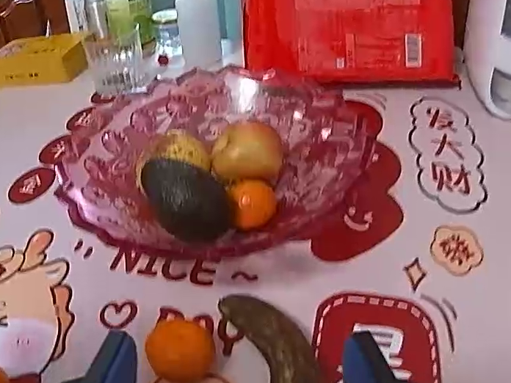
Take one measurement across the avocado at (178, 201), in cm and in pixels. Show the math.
True size ≈ 5.5 cm
Opposite edges: (154, 213), (219, 182)
Size in the image = sqrt((219 - 154)^2 + (213 - 182)^2) = 72 px
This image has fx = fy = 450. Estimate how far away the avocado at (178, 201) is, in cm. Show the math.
Depth = focal length * true size / size in the image = 450 * 5.5 / 72 = 34.4 cm
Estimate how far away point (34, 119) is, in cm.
57.1
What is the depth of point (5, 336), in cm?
32.5
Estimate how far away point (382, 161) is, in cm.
45.3
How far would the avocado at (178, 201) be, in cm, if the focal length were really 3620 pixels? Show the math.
Depth = focal length * true size / size in the image = 3620 * 5.5 / 72 = 276.5 cm
